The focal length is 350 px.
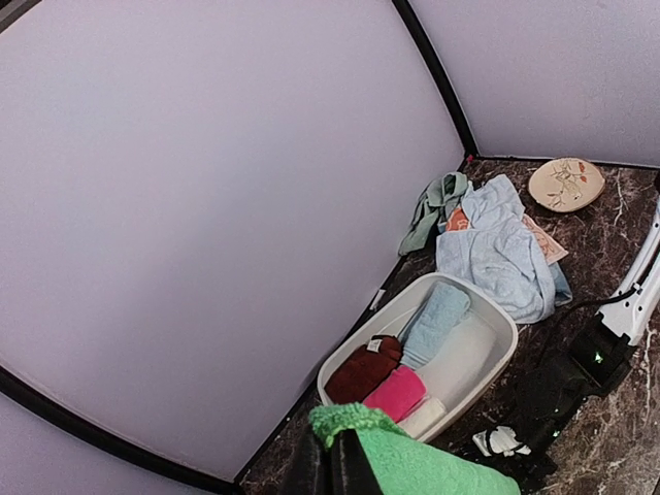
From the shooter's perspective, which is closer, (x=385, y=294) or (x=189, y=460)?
(x=189, y=460)

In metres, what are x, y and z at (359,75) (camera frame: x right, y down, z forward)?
(0.089, -0.405, 0.760)

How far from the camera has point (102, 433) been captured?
506 mm

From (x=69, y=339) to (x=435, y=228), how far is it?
2.749 feet

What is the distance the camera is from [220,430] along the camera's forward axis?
676mm

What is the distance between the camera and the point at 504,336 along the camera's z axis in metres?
0.56

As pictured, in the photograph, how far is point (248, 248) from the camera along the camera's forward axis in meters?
0.66

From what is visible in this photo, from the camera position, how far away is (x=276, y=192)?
0.68 m

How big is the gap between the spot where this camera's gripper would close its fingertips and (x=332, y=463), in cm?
2.2

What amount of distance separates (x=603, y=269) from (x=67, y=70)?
1015 millimetres

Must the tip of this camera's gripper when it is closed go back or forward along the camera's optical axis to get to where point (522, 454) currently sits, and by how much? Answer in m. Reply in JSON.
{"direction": "forward", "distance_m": 0.243}

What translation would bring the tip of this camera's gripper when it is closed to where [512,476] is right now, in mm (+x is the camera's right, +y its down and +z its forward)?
(231, 225, 234)

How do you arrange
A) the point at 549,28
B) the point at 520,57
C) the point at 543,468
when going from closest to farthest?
1. the point at 543,468
2. the point at 549,28
3. the point at 520,57

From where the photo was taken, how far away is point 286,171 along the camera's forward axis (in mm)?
688

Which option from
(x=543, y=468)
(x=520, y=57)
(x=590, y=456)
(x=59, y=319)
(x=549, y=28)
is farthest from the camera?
(x=520, y=57)

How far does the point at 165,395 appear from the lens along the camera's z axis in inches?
23.41

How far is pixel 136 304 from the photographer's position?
1.789ft

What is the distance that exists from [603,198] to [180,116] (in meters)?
0.91

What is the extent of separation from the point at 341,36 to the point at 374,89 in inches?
6.05

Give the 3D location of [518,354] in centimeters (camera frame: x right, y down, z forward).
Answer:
(35.9, 19.3, 55.9)

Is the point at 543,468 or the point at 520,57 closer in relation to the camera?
the point at 543,468

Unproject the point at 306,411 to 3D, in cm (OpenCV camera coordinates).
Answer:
(-3.3, 36.6, 73.8)

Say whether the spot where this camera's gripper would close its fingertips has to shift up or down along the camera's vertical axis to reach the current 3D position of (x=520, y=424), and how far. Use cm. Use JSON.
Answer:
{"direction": "down", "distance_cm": 17.0}

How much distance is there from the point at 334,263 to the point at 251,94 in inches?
15.97

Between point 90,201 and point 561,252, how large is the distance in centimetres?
88.8

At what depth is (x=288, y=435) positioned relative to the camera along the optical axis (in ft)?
2.34

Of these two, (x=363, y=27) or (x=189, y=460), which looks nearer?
(x=189, y=460)
